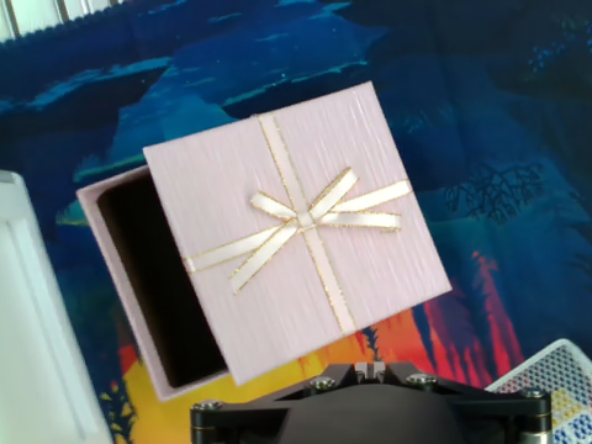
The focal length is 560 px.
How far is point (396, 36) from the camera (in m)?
0.42
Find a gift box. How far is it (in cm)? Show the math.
Location: (305, 254)
Endpoints: (121, 294), (407, 182)
Size in pixels = sqrt((407 - 121)**2 + (294 - 182)**2) = 307 px
Actual size ~ 19.9 cm
Distance from the camera = focal length * actual size / size in pixels = 560 * 19.9 / 307 = 36.3 cm
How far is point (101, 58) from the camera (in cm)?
42.5
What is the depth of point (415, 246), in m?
0.37
